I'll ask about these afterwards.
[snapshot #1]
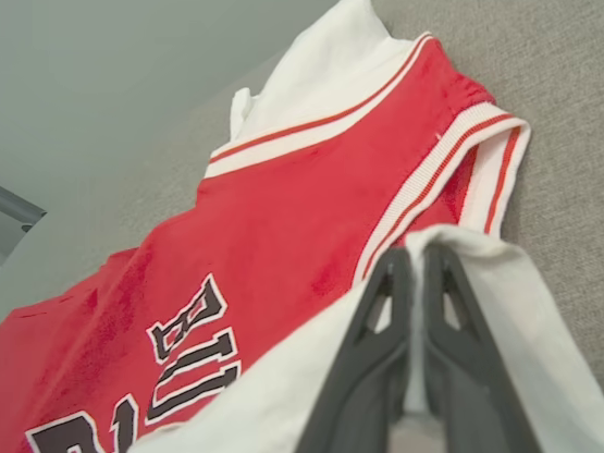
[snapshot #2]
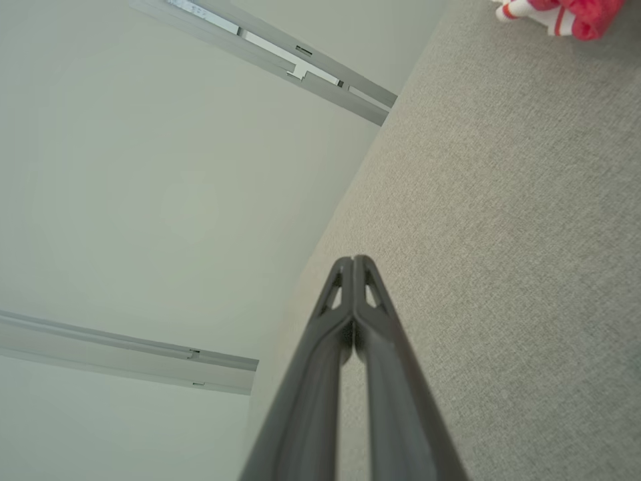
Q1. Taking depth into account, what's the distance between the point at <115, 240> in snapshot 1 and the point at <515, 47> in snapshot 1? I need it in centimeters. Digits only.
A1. 30.9

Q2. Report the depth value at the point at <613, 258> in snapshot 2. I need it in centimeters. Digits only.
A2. 13.5

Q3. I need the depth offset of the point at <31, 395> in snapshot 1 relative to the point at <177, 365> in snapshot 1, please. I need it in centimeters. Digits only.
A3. 9.9

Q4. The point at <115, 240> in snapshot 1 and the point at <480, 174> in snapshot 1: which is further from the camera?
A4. point at <115, 240> in snapshot 1

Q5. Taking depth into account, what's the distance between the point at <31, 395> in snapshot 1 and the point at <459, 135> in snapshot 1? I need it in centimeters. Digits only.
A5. 30.4

